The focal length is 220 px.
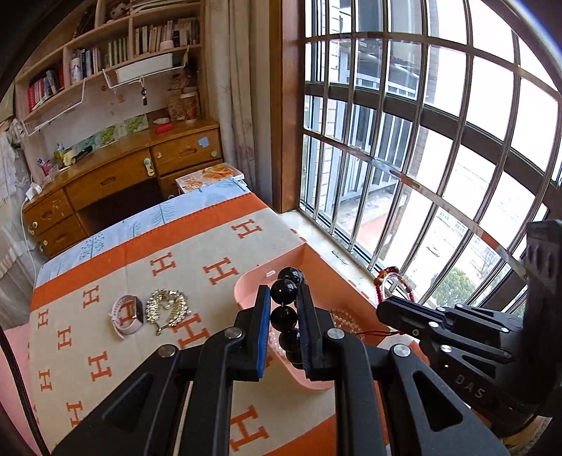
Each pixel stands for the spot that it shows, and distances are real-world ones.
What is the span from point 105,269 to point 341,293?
0.440 metres

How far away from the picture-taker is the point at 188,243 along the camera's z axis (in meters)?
0.387

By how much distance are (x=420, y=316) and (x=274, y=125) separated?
85.7 cm

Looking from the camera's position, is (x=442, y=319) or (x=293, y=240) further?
(x=293, y=240)

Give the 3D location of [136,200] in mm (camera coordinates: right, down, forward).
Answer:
(-720, -189, 899)

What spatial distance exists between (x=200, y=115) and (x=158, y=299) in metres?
1.115

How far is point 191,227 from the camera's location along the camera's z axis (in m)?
0.422

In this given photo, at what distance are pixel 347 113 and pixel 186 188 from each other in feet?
2.041

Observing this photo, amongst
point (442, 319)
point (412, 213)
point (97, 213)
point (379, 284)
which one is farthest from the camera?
point (97, 213)

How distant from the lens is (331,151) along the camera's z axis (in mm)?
755

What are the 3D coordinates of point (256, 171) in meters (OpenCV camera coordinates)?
(-0.124, -0.352, 1.098)

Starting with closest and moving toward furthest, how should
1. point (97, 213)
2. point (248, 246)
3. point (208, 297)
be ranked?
point (208, 297) → point (248, 246) → point (97, 213)

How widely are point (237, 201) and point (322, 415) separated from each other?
443 millimetres

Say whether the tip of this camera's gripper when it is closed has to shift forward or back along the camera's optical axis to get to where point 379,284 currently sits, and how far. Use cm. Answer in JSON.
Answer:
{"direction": "forward", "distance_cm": 3.7}

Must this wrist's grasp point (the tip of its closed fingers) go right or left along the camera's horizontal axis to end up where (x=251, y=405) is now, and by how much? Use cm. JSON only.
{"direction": "left", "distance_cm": 3.2}

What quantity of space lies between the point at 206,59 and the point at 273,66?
1.358 ft

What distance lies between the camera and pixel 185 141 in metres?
0.852

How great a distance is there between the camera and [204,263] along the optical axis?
13.80 inches

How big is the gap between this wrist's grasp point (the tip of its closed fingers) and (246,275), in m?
0.151

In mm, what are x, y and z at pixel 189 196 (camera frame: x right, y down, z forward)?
(-231, -106, 515)

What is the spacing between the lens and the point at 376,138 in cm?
52.7

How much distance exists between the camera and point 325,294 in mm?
301

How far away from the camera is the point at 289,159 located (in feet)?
2.882

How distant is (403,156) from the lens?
48.4 cm

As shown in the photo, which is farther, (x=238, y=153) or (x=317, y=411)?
(x=238, y=153)

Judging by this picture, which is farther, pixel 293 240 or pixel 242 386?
pixel 293 240

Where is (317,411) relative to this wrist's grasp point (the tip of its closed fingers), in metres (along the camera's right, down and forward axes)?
(0.043, 0.162, 0.053)
